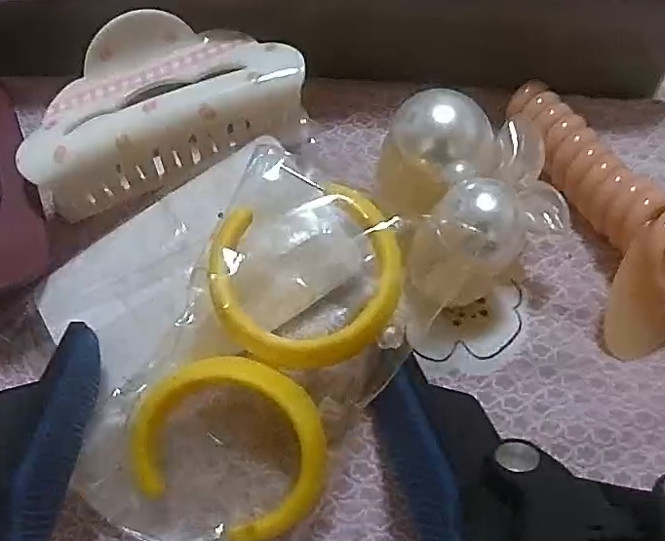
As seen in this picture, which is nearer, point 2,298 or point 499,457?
point 499,457

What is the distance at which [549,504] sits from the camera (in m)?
0.074

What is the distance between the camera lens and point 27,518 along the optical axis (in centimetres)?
7.1

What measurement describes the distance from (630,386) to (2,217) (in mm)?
152

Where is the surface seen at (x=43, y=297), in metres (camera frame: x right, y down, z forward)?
(-0.066, 0.008, 0.126)

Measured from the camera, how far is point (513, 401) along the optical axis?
12.2 centimetres

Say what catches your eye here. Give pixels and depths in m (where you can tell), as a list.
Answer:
- clear crinkly bag (240,408)
- orange spiral clip (620,213): 0.129 m

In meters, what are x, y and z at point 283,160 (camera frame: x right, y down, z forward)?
(-0.011, -0.025, 0.136)

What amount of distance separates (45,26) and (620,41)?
0.554 feet

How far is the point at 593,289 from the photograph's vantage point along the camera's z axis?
0.438 feet

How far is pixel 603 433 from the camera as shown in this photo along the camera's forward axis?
0.381ft

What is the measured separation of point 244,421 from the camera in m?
0.111

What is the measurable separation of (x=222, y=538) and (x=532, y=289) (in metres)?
0.087

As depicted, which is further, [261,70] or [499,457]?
[261,70]

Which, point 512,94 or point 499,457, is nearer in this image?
point 499,457

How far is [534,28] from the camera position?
145mm

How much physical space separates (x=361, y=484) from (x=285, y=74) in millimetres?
95

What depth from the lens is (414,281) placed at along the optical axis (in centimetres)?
12.4
